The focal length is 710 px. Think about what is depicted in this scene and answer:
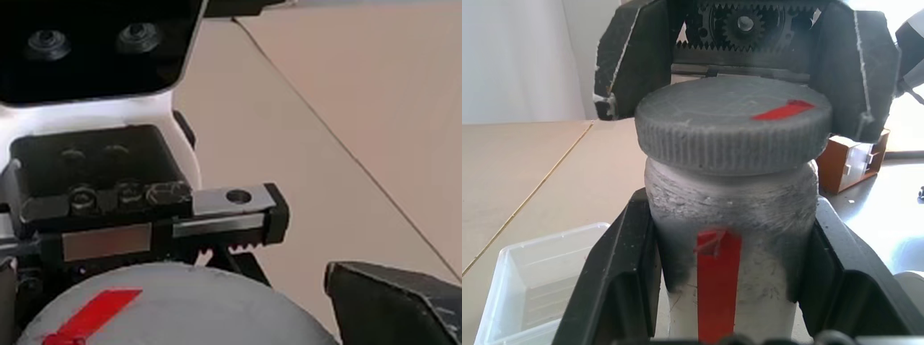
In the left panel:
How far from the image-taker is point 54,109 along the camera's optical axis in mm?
153

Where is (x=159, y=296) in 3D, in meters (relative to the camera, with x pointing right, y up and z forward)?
(-0.010, -0.018, 0.102)

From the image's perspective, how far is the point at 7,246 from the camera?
13.4cm

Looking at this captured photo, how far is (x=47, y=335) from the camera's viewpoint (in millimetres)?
94

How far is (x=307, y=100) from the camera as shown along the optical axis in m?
0.588

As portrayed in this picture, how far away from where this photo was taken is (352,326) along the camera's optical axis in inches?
3.86

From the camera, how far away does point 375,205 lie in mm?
482

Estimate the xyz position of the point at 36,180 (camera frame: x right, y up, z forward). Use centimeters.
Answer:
(-3.9, -0.2, 14.1)

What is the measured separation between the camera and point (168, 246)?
5.87 inches

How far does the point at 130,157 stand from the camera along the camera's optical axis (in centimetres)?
15.2

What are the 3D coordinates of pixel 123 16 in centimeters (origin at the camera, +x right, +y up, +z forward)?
(-2.0, 2.9, 13.4)

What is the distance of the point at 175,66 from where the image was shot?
153mm
